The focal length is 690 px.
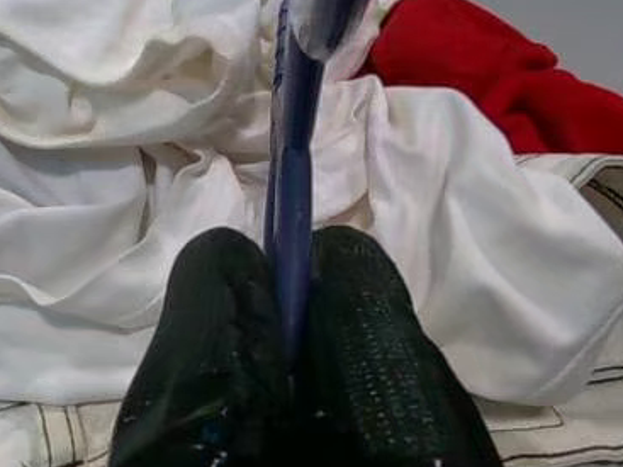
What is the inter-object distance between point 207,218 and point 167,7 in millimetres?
98

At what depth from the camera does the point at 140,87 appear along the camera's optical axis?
0.228 meters

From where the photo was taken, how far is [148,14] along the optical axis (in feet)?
0.865

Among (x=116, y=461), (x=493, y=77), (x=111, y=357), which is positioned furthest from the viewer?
(x=493, y=77)

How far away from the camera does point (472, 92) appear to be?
0.872 feet

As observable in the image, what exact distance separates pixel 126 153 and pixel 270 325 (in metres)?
0.167

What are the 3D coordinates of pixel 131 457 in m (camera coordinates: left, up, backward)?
(0.016, -0.020, -0.061)

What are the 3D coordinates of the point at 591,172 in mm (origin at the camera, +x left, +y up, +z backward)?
(-86, 19, -227)

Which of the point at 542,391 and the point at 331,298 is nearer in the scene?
the point at 331,298

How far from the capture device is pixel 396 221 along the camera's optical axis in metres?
0.233

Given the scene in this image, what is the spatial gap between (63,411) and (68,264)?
1.75 inches

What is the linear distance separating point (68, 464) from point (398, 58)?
19.6cm

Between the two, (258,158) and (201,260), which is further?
(258,158)

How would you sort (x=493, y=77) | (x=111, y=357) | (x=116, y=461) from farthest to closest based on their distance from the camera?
(x=493, y=77) > (x=111, y=357) > (x=116, y=461)

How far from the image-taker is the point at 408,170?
243 mm

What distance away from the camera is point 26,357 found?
20.3 cm

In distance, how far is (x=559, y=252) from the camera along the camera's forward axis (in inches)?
8.39

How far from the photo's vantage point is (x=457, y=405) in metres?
0.067

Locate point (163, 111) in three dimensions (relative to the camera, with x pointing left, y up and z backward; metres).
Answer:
(0.050, 0.041, -0.228)

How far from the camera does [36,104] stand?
0.218m

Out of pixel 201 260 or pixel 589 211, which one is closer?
pixel 201 260

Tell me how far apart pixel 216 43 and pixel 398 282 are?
16.1 cm

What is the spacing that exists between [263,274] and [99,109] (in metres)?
0.165
